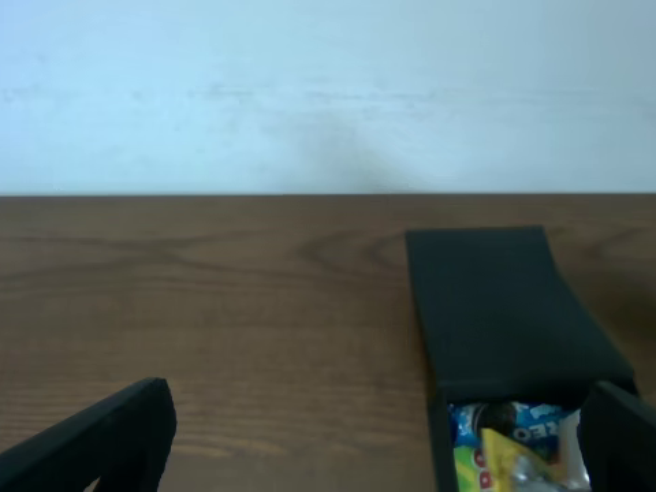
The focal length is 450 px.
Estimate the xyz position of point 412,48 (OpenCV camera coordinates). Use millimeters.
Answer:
(101, -237, 524)

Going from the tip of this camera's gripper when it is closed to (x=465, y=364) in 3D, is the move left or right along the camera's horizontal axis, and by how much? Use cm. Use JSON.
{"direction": "right", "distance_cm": 13.0}

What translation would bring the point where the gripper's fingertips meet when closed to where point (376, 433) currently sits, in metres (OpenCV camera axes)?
(0.044, 0.169, 0.379)

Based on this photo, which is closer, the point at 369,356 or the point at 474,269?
the point at 369,356

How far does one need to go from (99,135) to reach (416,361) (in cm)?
52.3

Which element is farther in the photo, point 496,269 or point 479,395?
point 496,269

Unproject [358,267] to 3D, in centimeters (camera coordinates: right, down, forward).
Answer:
(4.2, 2.8, 59.2)

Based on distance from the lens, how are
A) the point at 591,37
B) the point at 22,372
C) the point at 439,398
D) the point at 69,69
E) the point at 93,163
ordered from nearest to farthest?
the point at 439,398
the point at 591,37
the point at 22,372
the point at 69,69
the point at 93,163

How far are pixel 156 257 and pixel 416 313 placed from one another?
352 millimetres

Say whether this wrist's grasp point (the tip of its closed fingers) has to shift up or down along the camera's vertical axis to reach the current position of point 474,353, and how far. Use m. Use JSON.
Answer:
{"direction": "down", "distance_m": 0.078}

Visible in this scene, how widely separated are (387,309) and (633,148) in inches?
16.95

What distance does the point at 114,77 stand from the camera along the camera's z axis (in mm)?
580

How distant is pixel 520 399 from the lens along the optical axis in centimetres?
43.0

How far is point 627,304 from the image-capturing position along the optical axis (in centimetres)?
53.8

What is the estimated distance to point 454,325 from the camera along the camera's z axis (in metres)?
0.485

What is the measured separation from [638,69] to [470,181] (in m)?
0.256

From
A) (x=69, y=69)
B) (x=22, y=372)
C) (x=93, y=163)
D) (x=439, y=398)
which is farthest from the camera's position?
(x=93, y=163)

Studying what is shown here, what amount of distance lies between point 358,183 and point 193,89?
259 mm

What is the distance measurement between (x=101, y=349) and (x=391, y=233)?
388 mm

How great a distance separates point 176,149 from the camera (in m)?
0.652

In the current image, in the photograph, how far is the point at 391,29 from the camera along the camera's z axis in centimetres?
51.1

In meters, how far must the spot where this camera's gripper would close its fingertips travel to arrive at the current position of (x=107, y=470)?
0.049

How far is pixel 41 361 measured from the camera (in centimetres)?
54.4

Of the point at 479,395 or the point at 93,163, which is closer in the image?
the point at 479,395

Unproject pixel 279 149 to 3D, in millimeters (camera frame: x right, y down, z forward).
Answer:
(-67, -137, 641)

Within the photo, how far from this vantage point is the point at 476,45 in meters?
0.514

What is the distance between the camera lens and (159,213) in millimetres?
663
